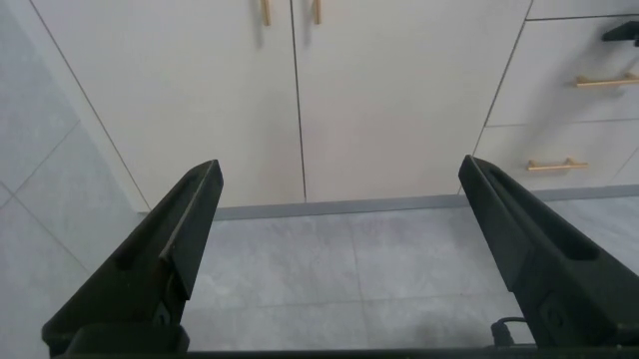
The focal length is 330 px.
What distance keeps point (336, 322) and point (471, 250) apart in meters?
0.437

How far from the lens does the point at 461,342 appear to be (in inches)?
29.78

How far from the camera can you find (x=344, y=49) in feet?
1.959

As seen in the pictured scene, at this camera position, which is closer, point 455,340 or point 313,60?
point 313,60

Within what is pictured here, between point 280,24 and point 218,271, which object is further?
point 218,271

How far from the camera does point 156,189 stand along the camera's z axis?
0.820m

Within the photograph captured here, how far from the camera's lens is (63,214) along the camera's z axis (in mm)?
598

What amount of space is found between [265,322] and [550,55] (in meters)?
0.863

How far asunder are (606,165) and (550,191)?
0.157 m

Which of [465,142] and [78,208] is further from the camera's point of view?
[465,142]

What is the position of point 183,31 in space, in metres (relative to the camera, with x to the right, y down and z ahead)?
(-0.239, -0.265, 0.555)

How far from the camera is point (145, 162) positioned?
2.467 feet

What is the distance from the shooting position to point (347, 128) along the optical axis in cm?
72.6

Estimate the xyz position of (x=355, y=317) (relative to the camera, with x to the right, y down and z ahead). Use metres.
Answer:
(0.088, 0.335, 0.802)

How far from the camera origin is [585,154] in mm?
842

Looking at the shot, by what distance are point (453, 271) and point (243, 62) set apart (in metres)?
0.744

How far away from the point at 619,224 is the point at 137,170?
1.368 meters

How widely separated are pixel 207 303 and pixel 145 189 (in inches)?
13.13

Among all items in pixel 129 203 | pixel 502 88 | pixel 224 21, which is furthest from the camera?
pixel 129 203

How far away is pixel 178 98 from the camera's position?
2.114ft

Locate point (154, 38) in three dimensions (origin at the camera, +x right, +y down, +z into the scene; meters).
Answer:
(-0.293, -0.255, 0.559)

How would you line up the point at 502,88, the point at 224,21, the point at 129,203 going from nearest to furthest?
the point at 224,21, the point at 502,88, the point at 129,203

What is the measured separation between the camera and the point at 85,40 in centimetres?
55.2
